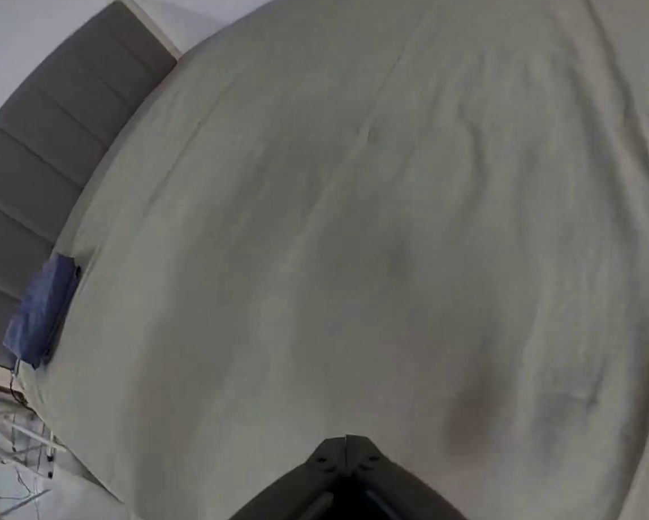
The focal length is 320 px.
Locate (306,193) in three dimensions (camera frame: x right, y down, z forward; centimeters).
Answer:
(-1.4, -5.1, 24.5)

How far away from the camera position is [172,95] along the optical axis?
648mm

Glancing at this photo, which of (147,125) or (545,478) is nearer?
(545,478)

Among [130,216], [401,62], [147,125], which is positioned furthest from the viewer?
[147,125]

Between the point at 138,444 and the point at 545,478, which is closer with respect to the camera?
the point at 545,478

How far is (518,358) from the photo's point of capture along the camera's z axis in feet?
0.417

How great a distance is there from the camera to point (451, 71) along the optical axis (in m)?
0.249

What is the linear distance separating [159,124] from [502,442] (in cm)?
70.5

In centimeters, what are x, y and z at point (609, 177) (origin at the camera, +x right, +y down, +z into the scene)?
(17.2, -5.9, 14.3)

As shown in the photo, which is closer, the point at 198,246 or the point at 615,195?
the point at 615,195

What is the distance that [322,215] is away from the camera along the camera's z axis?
0.740ft

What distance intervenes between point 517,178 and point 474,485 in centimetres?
17.2

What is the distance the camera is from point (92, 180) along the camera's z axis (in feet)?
2.229

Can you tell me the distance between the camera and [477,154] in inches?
7.60

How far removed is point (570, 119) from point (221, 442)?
0.326m

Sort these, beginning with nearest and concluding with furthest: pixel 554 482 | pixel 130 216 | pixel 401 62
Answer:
pixel 554 482
pixel 401 62
pixel 130 216

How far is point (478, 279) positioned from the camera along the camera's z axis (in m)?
0.155

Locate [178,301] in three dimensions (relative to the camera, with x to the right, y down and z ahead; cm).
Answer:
(-12.6, 3.3, 25.8)

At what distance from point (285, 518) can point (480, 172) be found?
0.203 m

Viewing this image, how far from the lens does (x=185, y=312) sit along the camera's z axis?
0.247 metres

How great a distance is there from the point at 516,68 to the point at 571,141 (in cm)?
10.4

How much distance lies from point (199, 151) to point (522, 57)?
0.370 meters

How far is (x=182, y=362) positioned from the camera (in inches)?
8.81
